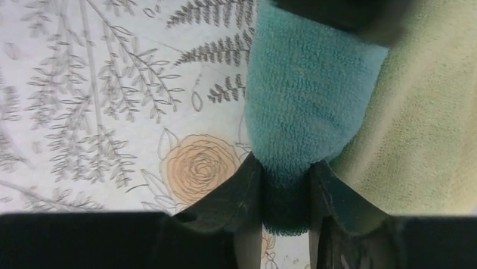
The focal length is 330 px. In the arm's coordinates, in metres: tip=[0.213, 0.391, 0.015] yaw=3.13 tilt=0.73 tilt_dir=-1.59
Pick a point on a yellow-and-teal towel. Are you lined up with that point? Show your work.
Yellow-and-teal towel: pixel (433, 83)
Where the gripper would land if it went straight down: (286, 155)
Offset right in the picture ≈ 0.064 m
Offset up in the picture ≈ 0.033 m
Picture right, in the arm's axes = (cos(yaw), sin(yaw)) = (cos(3.13), sin(3.13)) = (-1.000, 0.012)
Picture up, in the arm's axes = (-sin(yaw), cos(yaw)) = (-0.012, -1.000)
Move = offset right * picture right + offset up * picture up = 0.064 * (-1.000, 0.012) + 0.033 * (-0.012, -1.000) = (-0.064, -0.032) m
Target = tip + move = (0.213, 0.391) + (-0.064, -0.032) = (0.149, 0.359) m
Distance to move = sqrt((-0.064)^2 + (-0.032)^2) = 0.072 m
Lined up (within 0.02 m)? 0.072 >= 0.02, so no
